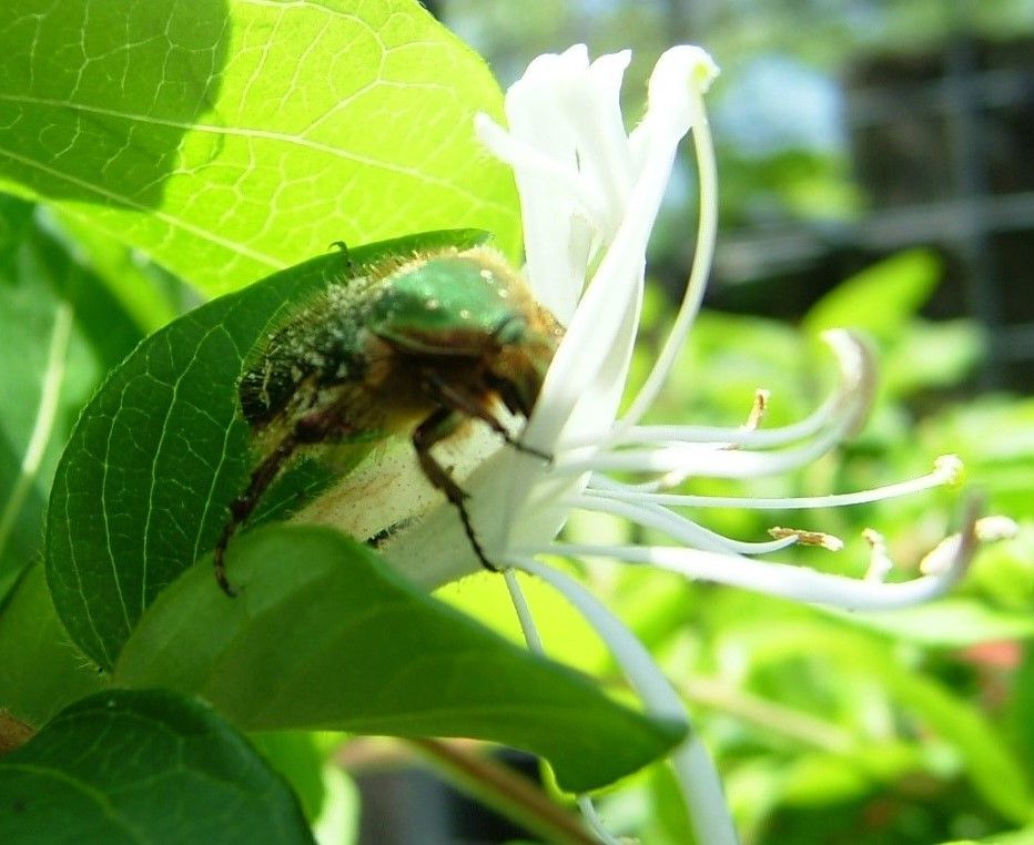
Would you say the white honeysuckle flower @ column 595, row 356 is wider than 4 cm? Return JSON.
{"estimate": false}
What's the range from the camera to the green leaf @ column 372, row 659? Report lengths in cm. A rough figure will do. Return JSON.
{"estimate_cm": 8}
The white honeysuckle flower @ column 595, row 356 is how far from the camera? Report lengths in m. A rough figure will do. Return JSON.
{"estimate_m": 0.08}
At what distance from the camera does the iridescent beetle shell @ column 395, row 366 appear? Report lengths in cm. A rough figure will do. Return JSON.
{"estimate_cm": 8}
